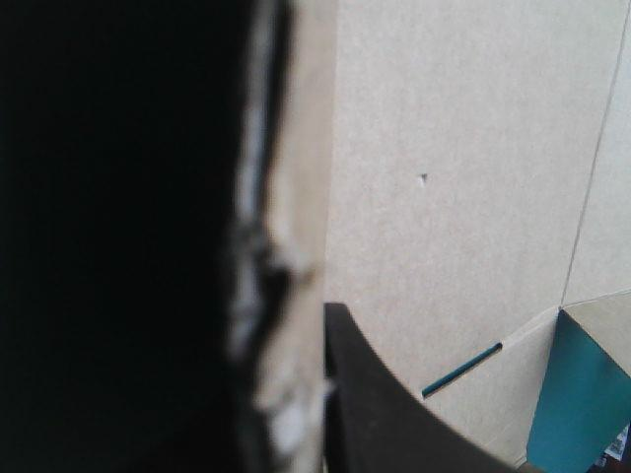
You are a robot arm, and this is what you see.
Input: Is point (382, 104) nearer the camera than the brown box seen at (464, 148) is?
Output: yes
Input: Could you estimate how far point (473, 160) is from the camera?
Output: That's 16.1 centimetres.
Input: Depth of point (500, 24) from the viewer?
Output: The camera is 15.0 centimetres from point (500, 24).
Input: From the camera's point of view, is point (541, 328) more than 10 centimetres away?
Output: yes
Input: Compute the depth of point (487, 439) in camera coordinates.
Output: 22.9 centimetres.
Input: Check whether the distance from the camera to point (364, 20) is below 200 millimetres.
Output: yes
